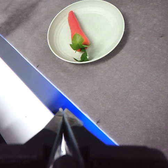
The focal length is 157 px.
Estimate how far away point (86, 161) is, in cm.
6.4
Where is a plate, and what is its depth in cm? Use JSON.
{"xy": [102, 21], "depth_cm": 42.9}
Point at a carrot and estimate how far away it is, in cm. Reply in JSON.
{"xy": [75, 25], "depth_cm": 41.8}
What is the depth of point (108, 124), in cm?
33.3
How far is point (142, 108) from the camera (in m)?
0.326
